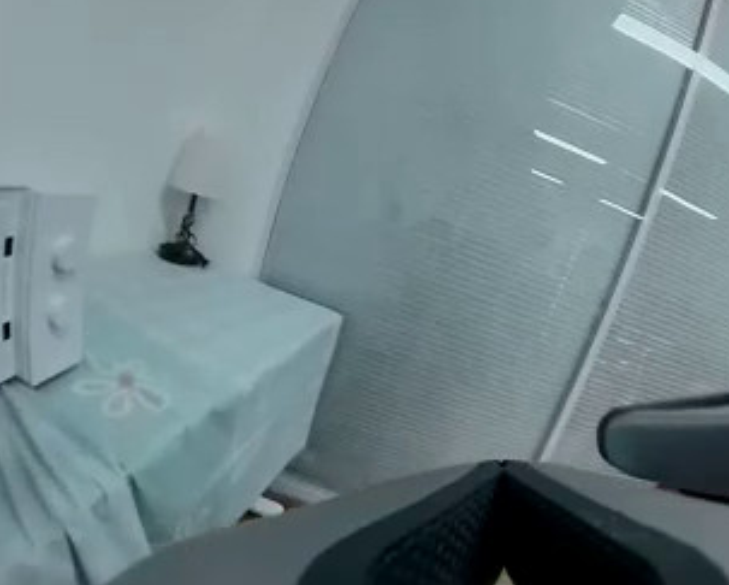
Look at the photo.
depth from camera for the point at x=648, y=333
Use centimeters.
~89.7 centimeters
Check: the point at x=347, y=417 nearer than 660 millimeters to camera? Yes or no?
no
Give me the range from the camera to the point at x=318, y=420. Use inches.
~49.8 inches
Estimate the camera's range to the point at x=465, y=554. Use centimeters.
~8.1 centimeters
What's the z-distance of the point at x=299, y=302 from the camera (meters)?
~1.137 meters
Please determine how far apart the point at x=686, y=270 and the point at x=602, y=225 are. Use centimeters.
~33.9 centimeters
